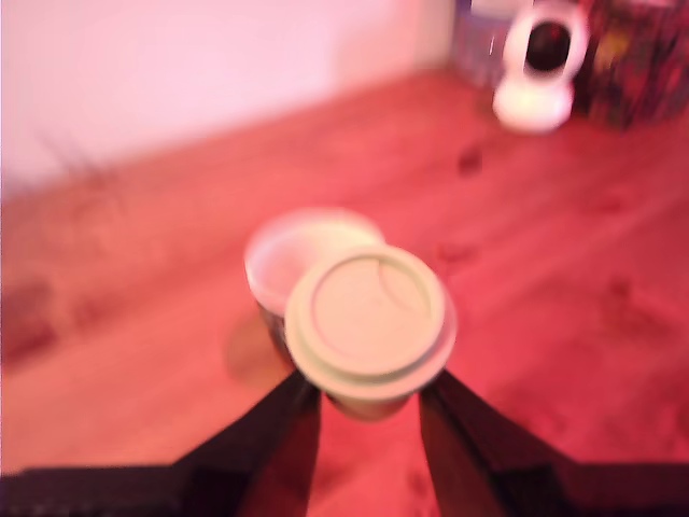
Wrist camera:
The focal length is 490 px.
[INFO] coffee capsule pixel: (x=368, y=320)
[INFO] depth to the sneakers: Not found
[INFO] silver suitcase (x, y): No silver suitcase visible
